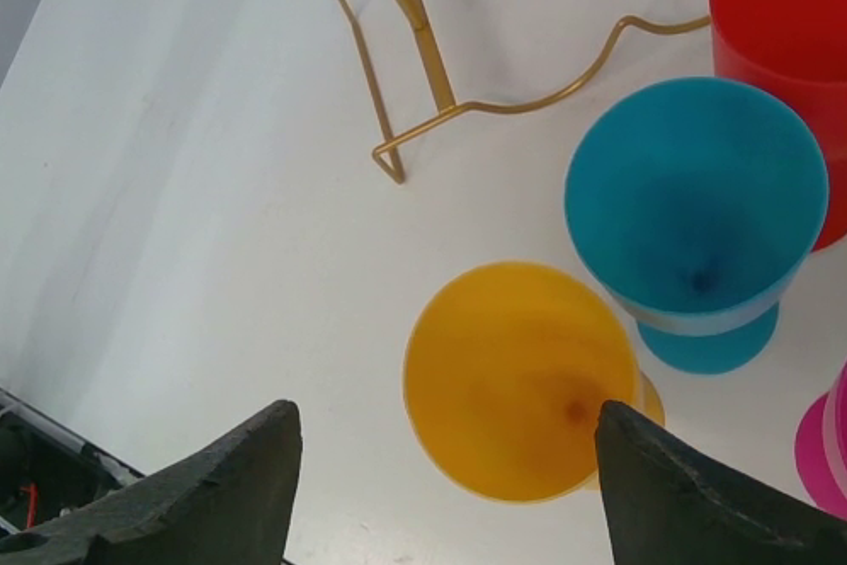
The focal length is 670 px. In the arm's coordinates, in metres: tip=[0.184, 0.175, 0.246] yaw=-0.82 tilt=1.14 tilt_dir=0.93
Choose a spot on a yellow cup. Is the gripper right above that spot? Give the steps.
Yellow cup: pixel (519, 354)
Going straight down, the gripper lands at: (607, 452)
Gap right in the image ≈ -0.019 m
Gap up in the image ≈ 0.038 m
Image right, in the arm's axes = (cos(yaw), sin(yaw)) = (cos(-0.82), sin(-0.82)) = (0.682, -0.731)
Image up, in the arm's axes = (-sin(yaw), cos(yaw)) = (0.731, 0.682)
Move = gap right × image right + gap up × image up = -0.019 × (0.682, -0.731) + 0.038 × (0.731, 0.682) = (0.015, 0.040) m
Target = tip + move = (0.184, 0.175) + (0.015, 0.040) = (0.199, 0.215) m
Length of the move = √(0.015² + 0.040²) = 0.043 m
Lined up (within 0.02 m)? 0.043 ≥ 0.02, so no
